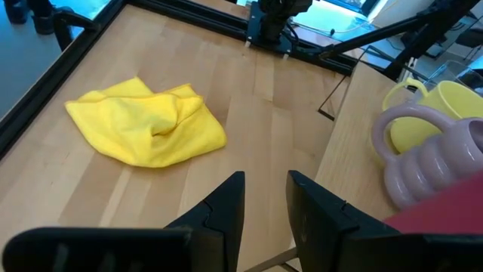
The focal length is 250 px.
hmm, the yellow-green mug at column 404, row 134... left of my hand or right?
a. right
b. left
a
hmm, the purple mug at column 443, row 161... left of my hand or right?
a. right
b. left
a
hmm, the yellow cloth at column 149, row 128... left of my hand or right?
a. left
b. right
a
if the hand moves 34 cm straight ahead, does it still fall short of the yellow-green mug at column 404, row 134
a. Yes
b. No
b
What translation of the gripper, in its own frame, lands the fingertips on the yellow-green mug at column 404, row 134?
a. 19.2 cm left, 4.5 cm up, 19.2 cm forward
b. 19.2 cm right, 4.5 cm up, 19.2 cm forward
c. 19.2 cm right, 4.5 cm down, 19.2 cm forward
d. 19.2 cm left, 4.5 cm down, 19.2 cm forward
c
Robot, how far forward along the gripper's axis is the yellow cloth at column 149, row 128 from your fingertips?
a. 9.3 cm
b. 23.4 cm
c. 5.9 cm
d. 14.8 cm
b
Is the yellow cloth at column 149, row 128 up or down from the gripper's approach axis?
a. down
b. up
a
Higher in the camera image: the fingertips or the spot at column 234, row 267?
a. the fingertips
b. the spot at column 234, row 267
a
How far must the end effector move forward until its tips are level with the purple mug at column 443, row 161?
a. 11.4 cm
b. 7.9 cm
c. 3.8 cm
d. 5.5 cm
a
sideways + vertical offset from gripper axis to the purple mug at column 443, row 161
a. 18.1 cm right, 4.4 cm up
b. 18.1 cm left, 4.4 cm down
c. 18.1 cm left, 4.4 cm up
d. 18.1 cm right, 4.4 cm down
d
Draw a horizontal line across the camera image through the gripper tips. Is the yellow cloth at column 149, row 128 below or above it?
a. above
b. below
a
